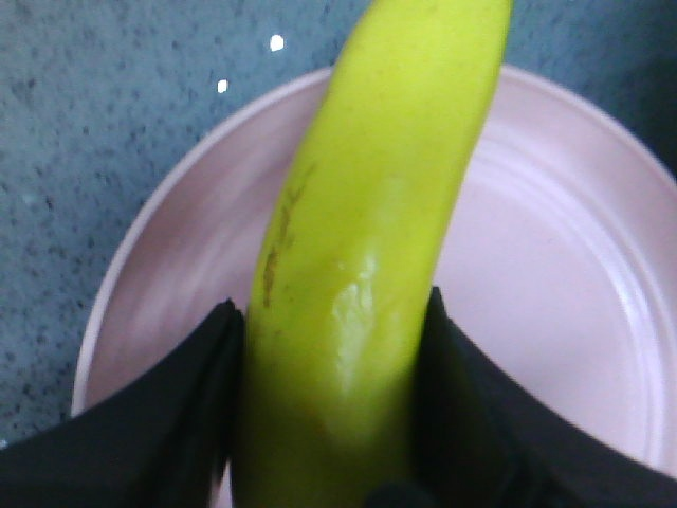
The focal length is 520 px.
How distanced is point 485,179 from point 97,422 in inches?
5.55

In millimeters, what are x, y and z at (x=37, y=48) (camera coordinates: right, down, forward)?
(-95, -58, 165)

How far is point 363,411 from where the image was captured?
0.326 ft

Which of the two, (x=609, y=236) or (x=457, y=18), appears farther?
(x=609, y=236)

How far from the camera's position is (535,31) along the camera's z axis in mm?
200

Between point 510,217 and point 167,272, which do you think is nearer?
point 167,272

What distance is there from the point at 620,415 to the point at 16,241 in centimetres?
19.8

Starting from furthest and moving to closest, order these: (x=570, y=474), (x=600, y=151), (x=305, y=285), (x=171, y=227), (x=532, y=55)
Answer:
(x=532, y=55)
(x=600, y=151)
(x=171, y=227)
(x=305, y=285)
(x=570, y=474)

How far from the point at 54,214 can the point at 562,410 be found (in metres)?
0.173

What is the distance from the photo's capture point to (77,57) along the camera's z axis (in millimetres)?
167

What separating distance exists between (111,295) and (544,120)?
14.1 cm

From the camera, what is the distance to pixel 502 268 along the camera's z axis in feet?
0.577

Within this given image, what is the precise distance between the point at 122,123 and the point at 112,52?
2.4 cm

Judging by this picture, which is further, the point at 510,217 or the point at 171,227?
the point at 510,217

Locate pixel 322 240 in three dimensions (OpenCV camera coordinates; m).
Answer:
(-0.003, 0.002, 0.104)

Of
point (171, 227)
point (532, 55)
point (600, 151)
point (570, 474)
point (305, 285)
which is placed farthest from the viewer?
point (532, 55)

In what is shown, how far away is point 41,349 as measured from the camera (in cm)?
15.0

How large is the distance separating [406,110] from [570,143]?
88mm

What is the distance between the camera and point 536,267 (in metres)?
0.177

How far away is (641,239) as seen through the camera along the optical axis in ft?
0.571

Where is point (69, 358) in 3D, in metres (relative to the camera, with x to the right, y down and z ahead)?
(-0.078, 0.037, 0.151)

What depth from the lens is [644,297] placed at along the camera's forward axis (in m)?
0.175

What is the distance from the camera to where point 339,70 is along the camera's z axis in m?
0.122
